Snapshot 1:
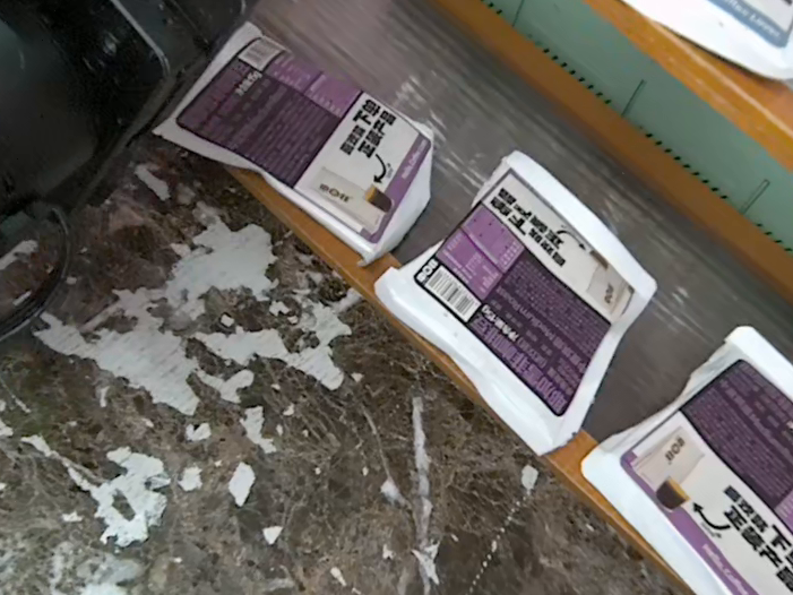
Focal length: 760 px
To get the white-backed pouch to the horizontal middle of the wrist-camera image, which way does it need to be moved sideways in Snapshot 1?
Left.

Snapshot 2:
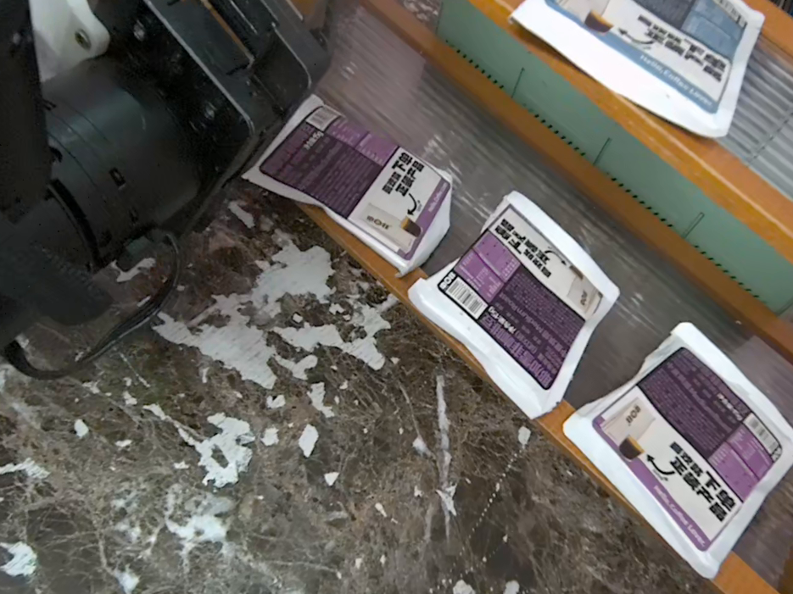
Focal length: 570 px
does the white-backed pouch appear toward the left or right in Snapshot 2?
Right.

